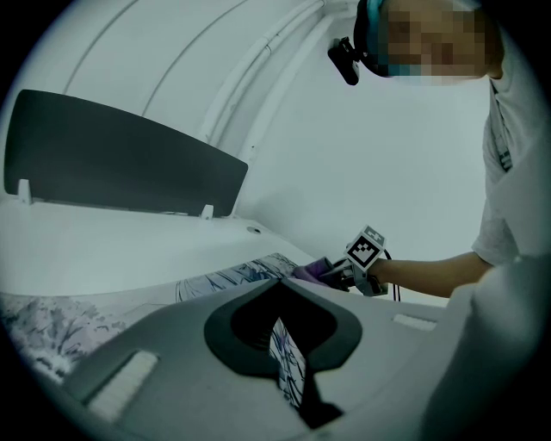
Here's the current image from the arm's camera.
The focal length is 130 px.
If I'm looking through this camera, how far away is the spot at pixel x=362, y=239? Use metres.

0.246 metres.

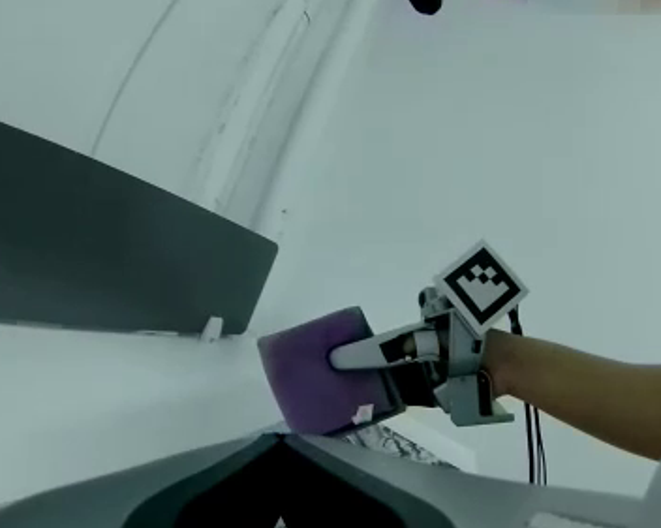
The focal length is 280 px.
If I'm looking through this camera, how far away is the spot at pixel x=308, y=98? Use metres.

0.742 metres.

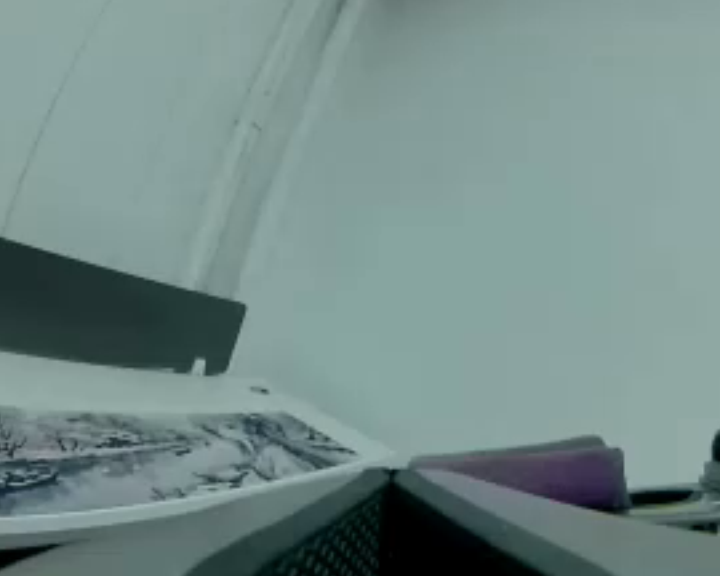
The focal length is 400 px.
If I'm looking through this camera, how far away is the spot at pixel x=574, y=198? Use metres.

1.047 metres.

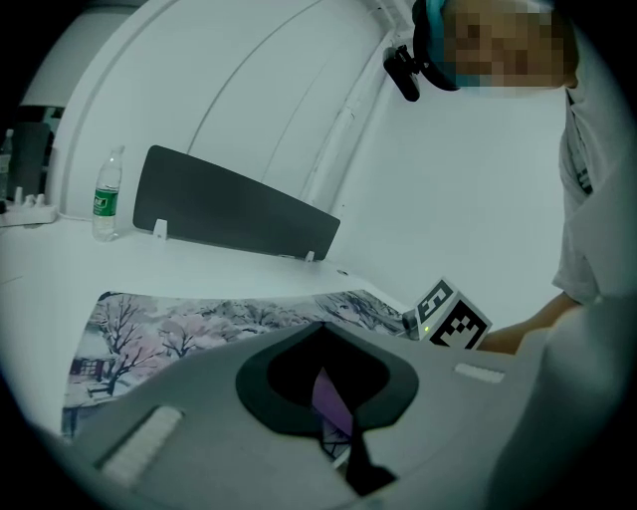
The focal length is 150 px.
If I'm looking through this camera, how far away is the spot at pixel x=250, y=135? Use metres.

0.460 metres.

